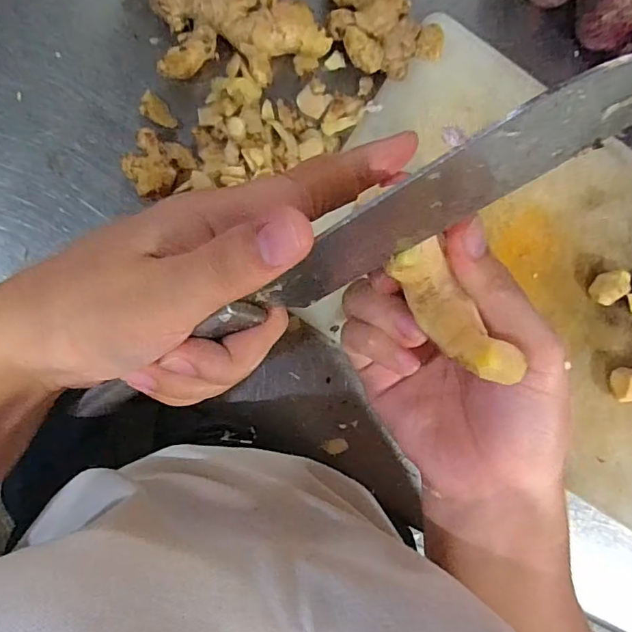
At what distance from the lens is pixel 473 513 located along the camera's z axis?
214mm

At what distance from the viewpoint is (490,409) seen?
0.196m

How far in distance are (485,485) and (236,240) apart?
0.141 m

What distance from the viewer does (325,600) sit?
0.563ft

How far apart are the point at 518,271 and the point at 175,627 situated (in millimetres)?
354

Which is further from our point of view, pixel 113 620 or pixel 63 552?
pixel 63 552

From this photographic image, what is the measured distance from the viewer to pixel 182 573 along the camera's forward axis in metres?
0.160

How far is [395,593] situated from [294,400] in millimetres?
200

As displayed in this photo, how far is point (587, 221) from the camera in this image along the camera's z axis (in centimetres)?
42.8

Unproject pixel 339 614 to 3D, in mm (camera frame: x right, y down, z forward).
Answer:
(8, 105, 168)

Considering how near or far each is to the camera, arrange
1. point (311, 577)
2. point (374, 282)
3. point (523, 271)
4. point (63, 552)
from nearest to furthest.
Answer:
point (63, 552) < point (311, 577) < point (374, 282) < point (523, 271)

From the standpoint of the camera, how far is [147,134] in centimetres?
34.1

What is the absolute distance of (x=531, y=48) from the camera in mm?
455

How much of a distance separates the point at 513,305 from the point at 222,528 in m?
0.143

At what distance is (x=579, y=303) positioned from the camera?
1.363ft

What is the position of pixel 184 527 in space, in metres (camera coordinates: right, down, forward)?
(-0.055, 0.089, 0.197)

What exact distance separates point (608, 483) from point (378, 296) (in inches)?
12.19

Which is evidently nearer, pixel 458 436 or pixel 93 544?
pixel 93 544

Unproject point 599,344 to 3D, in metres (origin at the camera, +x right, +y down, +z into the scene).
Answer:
(0.213, 0.025, 0.415)

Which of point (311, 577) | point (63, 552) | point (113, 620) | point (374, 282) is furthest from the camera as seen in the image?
point (374, 282)

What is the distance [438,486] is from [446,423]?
2.8cm

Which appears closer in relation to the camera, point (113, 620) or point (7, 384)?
point (113, 620)

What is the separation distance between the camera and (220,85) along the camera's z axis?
37.3 centimetres
